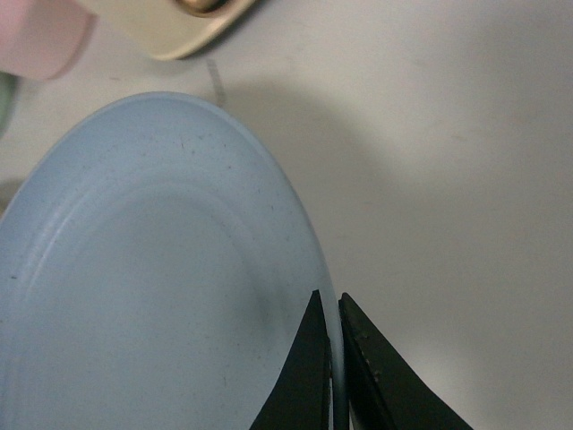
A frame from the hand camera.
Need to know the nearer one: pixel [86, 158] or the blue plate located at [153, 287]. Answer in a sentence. Between pixel [86, 158] and the blue plate located at [153, 287], the one that comes first in depth is the blue plate located at [153, 287].
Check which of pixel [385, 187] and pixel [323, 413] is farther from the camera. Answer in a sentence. Comparing pixel [385, 187] with pixel [323, 413], the object at greater depth is pixel [385, 187].
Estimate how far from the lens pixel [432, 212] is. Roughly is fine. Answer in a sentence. Pixel [432, 212] sits 13 centimeters from the camera.
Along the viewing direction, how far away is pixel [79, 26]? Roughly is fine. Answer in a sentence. The photo places pixel [79, 26] at a depth of 29 centimeters.
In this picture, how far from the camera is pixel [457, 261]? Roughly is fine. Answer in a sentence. The z-distance from the camera to pixel [457, 261] is 13 centimeters.
